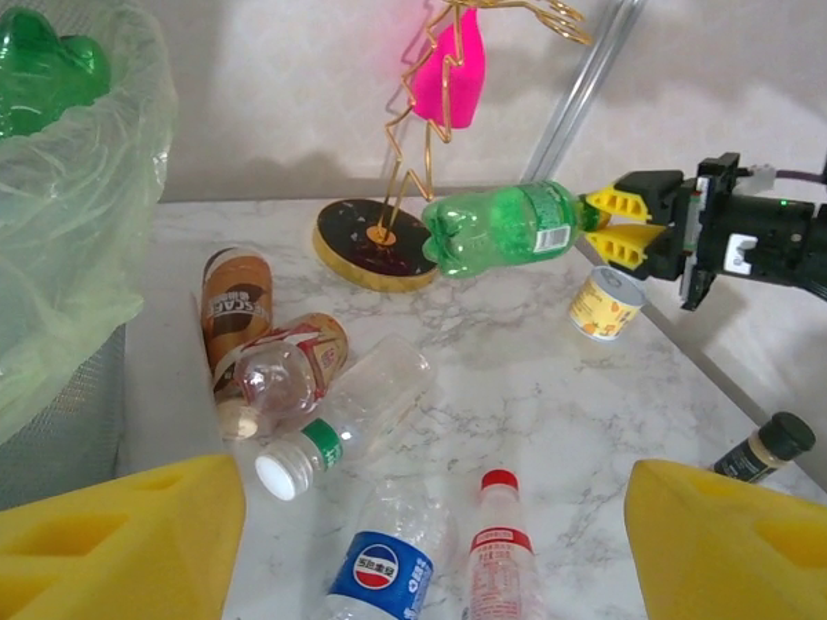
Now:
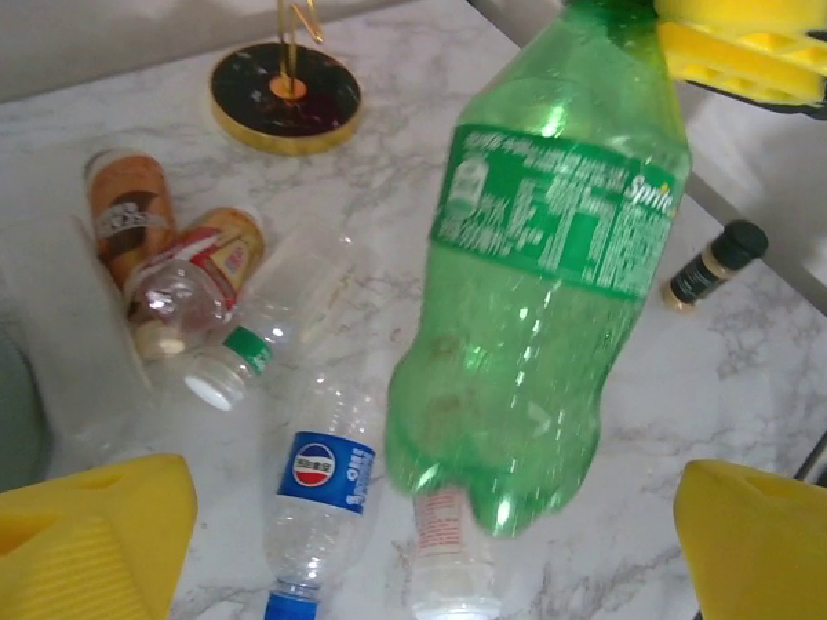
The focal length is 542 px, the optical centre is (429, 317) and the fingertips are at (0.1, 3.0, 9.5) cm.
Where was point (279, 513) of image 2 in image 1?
[330, 614]
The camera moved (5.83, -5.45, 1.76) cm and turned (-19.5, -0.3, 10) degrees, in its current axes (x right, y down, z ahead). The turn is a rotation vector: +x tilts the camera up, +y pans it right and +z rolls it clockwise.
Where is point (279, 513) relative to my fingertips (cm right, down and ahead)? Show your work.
In image 1: (330, 614)
Lens distortion: small
With the camera's turn undone = (330, 614) rotated by (19.5, 0.3, -10) degrees = (376, 416)
Disparity in x = 376 - 279 = 97 px
Pixels from centre = 376 - 429 = -53 px
Depth = (focal length * move right - pixels from centre * move ahead) / disparity = (542 * 5.83 - (-53) * 1.76) / 97 = (3159.86 - (-93.28)) / 97 = 3253.14 / 97 = 33.5 cm
Right of the camera: about -9.4 cm
Down from the camera: about 12.2 cm
Offset = (right, down, depth) - fingertips = (-9.4, 12.2, 33.5) - (0.1, 3.0, 9.5) = (-9.5, 9.2, 24.0) cm
Between the fingers? no
